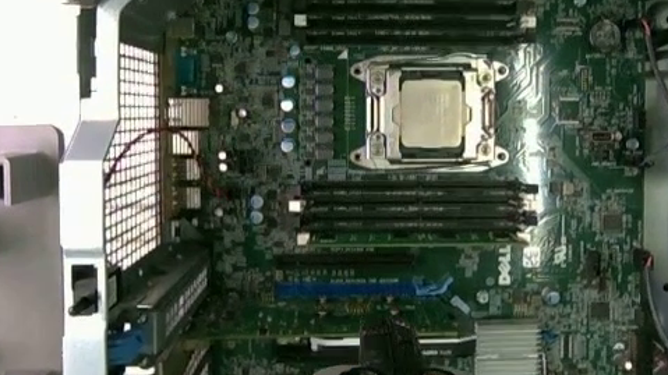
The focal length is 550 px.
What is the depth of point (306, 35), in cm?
35.2
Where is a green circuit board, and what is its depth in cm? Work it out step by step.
Pixel: (287, 103)
Edges: (199, 185), (642, 188)
Size in pixels = √((642 − 199)² + (188 − 185)²) = 443 px
Actual size ≈ 29.1 cm
Distance from the camera = focal length × actual size ÷ size in pixels = 550 × 29.1 ÷ 443 = 36.1 cm
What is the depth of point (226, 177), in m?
0.359
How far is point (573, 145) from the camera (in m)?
0.363
